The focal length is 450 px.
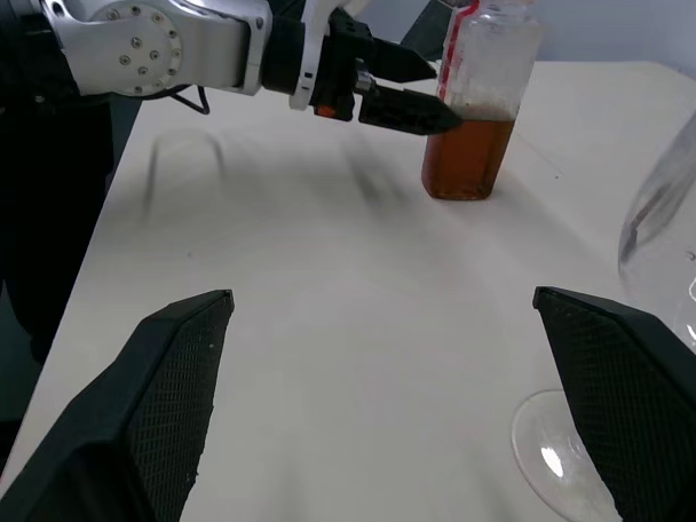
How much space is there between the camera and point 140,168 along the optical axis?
1.174ft

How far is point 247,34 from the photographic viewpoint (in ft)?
0.939

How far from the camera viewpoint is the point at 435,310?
0.862 feet

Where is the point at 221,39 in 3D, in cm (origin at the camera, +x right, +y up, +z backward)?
(-8.0, 14.0, -28.2)

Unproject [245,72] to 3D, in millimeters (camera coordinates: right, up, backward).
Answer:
(-69, 126, -299)

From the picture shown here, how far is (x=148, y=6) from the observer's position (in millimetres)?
255

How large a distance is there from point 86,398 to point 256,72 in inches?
11.07

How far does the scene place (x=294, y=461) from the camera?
0.611 ft

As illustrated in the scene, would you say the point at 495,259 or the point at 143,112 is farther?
the point at 143,112

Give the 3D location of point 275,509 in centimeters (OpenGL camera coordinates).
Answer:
(-2.8, -9.6, -17.1)

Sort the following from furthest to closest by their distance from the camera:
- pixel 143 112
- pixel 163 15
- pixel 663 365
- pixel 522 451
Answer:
pixel 143 112 → pixel 163 15 → pixel 522 451 → pixel 663 365

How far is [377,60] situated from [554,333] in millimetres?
275

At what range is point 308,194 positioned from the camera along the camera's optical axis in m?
0.349

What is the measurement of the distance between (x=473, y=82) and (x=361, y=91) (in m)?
0.079

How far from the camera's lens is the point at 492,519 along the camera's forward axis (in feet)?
0.582

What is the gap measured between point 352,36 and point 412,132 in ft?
0.255

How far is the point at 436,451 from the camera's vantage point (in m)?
0.197

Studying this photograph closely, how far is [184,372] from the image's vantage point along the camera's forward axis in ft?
0.240

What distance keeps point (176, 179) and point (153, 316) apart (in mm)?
301

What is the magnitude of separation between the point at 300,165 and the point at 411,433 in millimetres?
249

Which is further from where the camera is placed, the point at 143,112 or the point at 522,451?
the point at 143,112

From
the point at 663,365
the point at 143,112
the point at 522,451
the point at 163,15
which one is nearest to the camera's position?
the point at 663,365

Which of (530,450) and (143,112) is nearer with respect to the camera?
(530,450)
